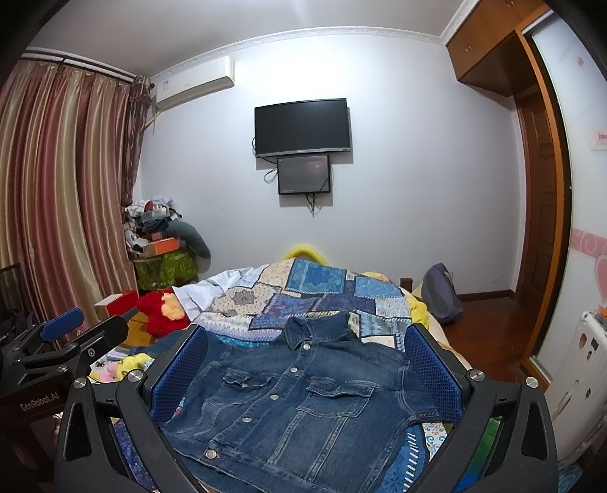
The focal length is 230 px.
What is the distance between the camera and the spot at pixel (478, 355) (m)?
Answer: It's roughly 1.10 m from the lens.
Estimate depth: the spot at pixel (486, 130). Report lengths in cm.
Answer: 140 cm from the camera.
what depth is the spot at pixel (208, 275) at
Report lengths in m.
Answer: Approximately 2.08 m.
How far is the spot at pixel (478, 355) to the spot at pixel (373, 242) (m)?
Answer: Looks like 1.18 m.
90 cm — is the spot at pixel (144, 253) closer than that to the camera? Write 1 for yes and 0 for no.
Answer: 0
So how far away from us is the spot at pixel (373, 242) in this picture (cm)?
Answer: 181 cm from the camera.
